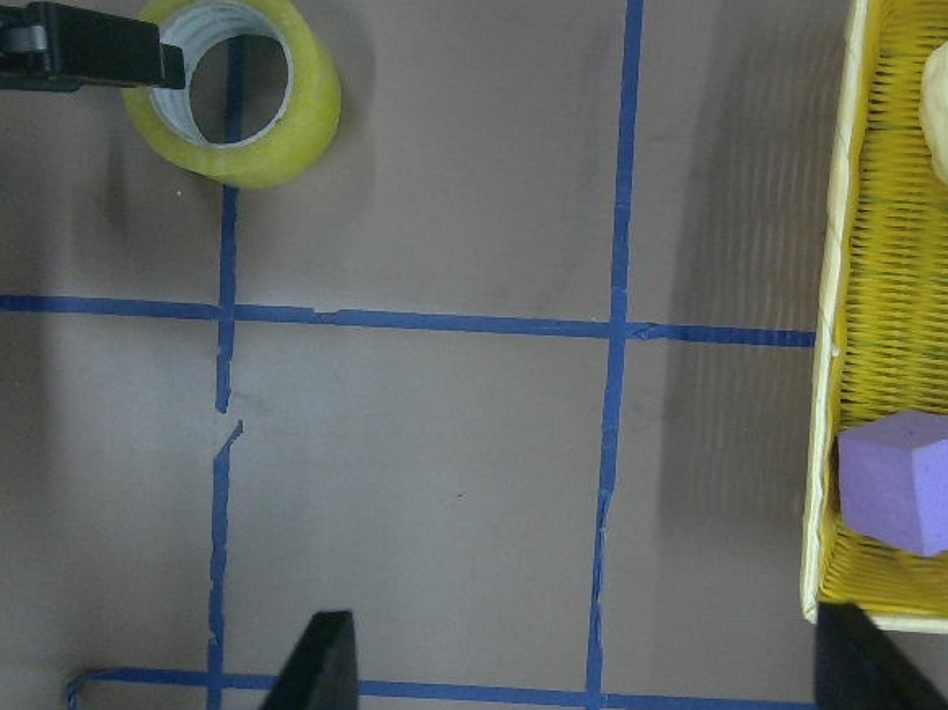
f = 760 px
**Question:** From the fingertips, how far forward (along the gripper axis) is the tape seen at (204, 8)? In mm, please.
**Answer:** approximately 279 millimetres

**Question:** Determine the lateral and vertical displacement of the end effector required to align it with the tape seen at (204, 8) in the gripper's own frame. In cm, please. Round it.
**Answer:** left by 19 centimetres, then up by 22 centimetres

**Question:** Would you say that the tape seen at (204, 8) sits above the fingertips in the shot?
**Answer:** yes

